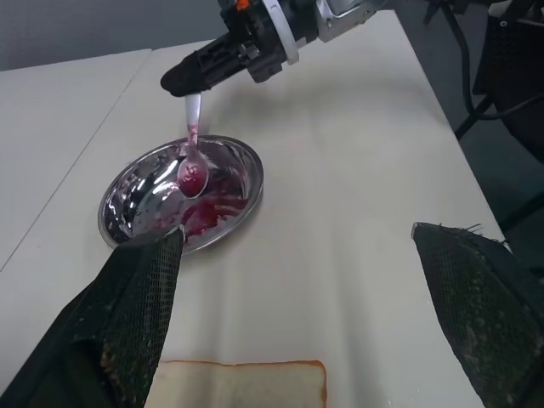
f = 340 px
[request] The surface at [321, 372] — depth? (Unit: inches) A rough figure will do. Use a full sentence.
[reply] From the lens, the surface at [321, 372] is about 7 in away.
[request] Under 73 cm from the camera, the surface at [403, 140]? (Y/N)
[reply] Y.
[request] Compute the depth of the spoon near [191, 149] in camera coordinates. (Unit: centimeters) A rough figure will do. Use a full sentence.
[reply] The spoon near [191, 149] lies at roughly 31 cm from the camera.
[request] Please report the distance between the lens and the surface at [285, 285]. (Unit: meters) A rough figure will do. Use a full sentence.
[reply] The range from the camera to the surface at [285, 285] is 0.23 m.
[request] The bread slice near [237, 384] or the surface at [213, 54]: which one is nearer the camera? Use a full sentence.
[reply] From the camera's viewpoint, the closer of the bread slice near [237, 384] and the surface at [213, 54] is the bread slice near [237, 384].
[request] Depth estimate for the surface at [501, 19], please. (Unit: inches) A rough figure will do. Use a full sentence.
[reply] From the lens, the surface at [501, 19] is about 10 in away.
